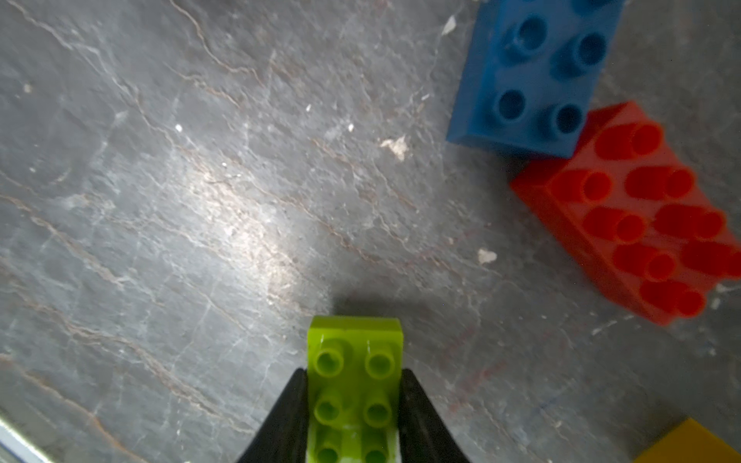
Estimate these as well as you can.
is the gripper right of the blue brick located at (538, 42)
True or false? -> false
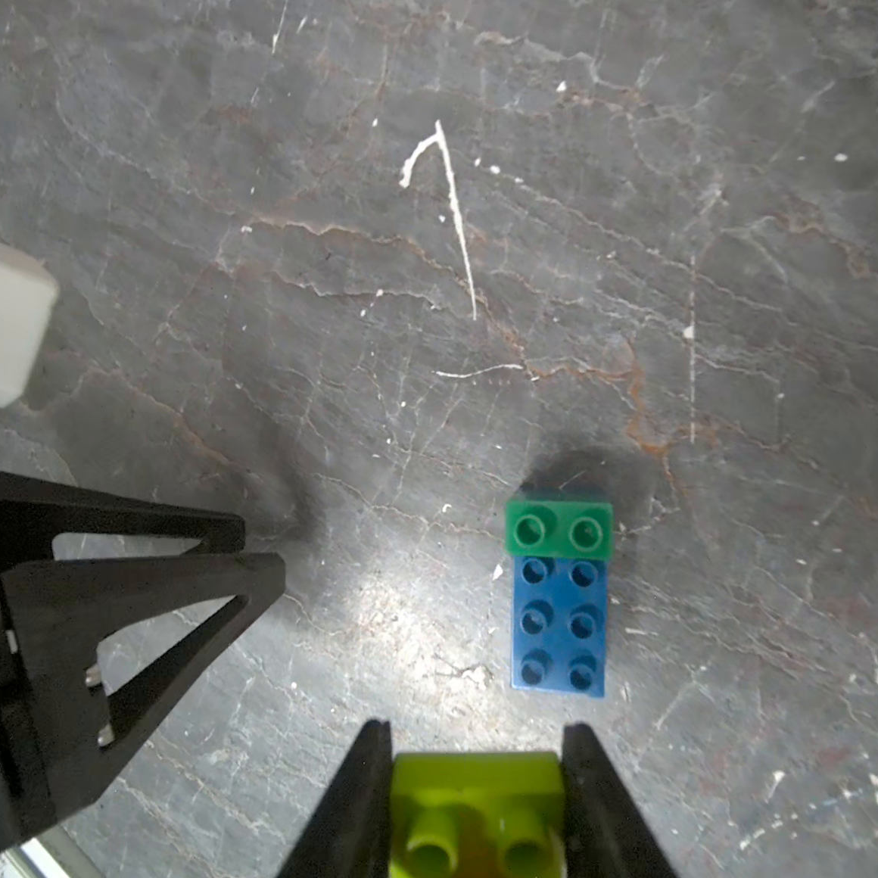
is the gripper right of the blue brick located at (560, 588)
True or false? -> false
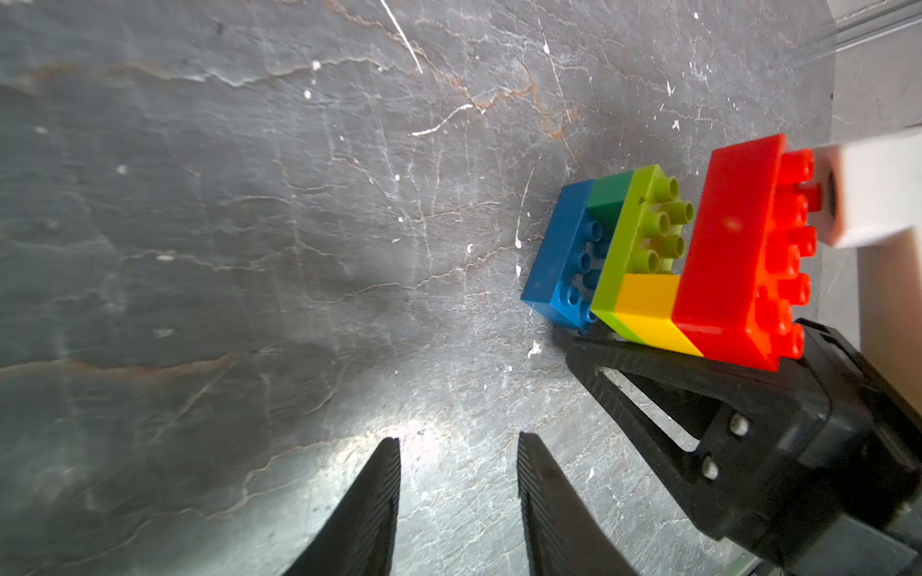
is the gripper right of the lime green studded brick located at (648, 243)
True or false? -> false
